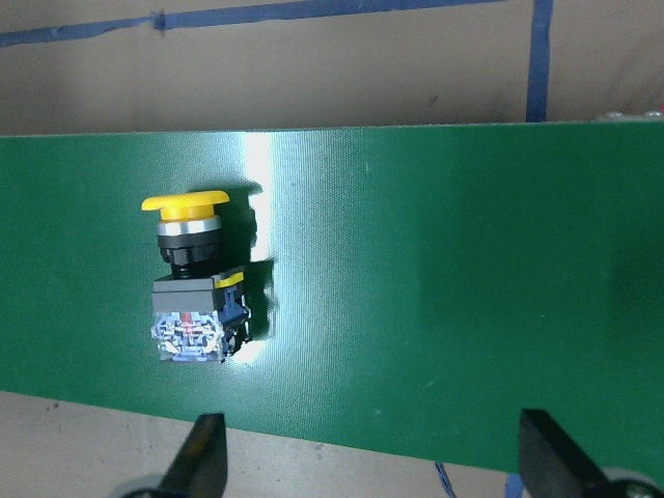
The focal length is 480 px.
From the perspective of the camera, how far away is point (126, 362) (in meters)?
0.26

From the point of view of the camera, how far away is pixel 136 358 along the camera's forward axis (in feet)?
0.84

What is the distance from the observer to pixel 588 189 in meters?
0.19

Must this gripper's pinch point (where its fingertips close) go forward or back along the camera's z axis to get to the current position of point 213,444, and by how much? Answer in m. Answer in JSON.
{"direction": "back", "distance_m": 0.030}

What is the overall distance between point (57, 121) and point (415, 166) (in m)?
0.27

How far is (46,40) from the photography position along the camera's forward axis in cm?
33.8

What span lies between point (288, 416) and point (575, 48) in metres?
0.24

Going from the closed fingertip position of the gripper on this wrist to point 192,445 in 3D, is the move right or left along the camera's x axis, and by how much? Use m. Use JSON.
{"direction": "left", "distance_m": 0.048}

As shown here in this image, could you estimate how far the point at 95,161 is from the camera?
0.26 m

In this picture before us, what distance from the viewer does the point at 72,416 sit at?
1.187 ft

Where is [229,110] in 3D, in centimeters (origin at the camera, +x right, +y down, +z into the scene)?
(-6.6, -8.8, 30.5)

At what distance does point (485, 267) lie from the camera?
20.7 centimetres

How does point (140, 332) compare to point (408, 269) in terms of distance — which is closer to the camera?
point (408, 269)

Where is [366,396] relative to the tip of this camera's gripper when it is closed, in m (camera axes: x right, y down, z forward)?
(0.003, 0.011, 0.065)

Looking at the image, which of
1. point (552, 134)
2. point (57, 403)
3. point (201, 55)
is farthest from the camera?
point (57, 403)

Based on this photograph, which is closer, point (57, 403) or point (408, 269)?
point (408, 269)

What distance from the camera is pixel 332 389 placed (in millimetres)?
229

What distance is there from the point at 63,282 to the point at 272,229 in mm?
128

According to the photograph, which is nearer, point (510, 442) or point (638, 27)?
point (510, 442)

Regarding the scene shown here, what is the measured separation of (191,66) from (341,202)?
0.16 meters

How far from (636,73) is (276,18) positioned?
20.1 cm

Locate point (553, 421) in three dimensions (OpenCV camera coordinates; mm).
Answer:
(61, 48, 134)

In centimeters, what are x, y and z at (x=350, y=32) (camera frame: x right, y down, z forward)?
(0.9, -12.6, 28.1)

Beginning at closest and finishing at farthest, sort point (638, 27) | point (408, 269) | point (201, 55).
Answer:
point (408, 269)
point (638, 27)
point (201, 55)

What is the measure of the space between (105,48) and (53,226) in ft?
0.45

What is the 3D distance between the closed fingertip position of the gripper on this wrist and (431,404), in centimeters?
6.6

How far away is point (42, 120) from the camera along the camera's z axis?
34.4 centimetres
